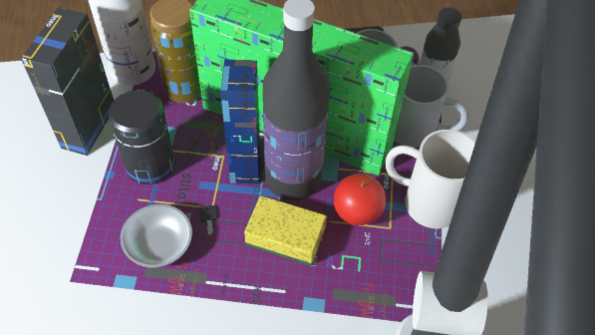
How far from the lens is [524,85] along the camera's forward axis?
0.471m

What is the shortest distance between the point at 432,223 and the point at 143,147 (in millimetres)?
373

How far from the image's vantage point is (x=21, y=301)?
81.9cm

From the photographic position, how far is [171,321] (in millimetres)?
810

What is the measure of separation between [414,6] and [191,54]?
146.0 cm

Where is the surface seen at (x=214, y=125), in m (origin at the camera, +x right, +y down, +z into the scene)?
(-0.116, -0.060, 0.972)

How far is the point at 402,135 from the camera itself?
0.944 metres

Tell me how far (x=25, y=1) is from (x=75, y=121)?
60.11 inches

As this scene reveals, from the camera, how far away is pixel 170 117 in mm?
978

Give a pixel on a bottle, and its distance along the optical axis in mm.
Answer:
(443,42), 909 mm

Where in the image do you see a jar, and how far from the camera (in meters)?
[175, 48], 0.895 meters

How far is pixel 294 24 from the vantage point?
2.219 ft

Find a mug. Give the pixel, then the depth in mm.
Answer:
(429, 187), 823 mm

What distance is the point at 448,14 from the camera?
894 mm

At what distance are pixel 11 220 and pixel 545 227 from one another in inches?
28.97

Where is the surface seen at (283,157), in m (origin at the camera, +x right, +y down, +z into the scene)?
(-0.017, -0.013, 0.827)

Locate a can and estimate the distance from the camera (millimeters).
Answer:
[142,136], 823 millimeters

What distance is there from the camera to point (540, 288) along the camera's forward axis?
0.317m
